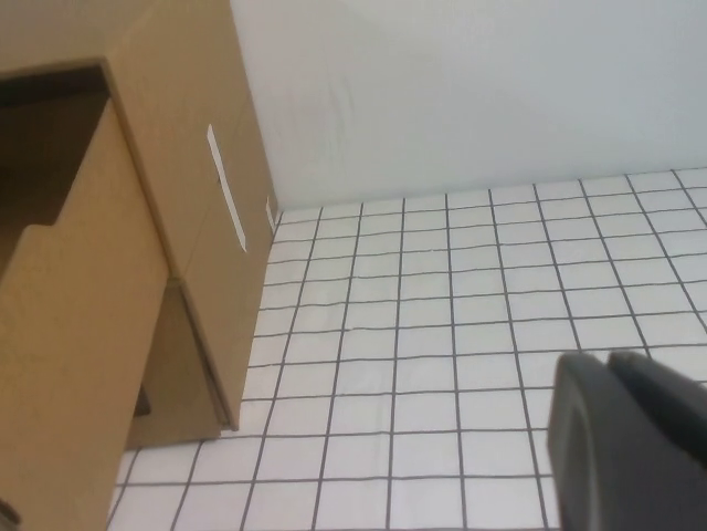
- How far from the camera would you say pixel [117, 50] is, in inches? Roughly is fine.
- Roughly 14 inches.
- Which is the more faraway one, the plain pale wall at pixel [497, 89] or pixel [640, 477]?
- The plain pale wall at pixel [497, 89] lies farther out.
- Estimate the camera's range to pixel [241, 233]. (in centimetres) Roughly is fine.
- Maybe 59 centimetres.
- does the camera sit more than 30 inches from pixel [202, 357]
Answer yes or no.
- no
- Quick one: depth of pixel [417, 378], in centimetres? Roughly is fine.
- It's roughly 52 centimetres from the lens.
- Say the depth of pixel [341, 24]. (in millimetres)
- Around 654 millimetres.
